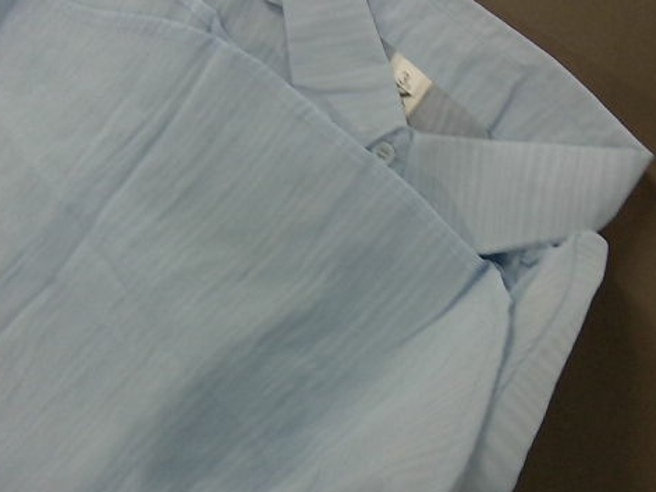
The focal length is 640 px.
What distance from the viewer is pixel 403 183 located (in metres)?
0.306

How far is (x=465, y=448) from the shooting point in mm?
219

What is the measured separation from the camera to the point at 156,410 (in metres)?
0.347

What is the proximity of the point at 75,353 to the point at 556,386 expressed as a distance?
10.22 inches

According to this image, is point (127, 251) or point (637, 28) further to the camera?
point (127, 251)

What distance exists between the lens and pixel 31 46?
404 millimetres

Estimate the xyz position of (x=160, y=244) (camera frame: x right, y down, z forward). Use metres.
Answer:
(-0.091, -0.001, 0.353)

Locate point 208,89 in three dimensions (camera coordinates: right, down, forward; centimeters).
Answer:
(-6.5, -8.5, 34.7)

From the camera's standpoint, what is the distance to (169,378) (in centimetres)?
34.4

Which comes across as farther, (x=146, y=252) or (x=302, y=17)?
(x=146, y=252)

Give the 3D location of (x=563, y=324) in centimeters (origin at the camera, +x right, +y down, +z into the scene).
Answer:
(8.9, 2.9, 24.3)

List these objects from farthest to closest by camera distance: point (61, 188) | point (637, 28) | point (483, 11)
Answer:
point (61, 188) → point (483, 11) → point (637, 28)

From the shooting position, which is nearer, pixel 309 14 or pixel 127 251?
pixel 309 14

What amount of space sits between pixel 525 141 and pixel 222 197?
0.156m

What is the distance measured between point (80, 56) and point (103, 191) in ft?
0.289

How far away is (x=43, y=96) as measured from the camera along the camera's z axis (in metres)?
0.397

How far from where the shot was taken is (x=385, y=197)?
1.005 ft

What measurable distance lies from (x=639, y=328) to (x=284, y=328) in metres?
0.162

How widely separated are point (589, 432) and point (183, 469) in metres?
0.201

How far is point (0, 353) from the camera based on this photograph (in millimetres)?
397

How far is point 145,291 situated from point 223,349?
0.058 meters

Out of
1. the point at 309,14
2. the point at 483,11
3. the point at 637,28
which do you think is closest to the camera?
the point at 637,28

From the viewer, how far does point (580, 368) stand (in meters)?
0.281
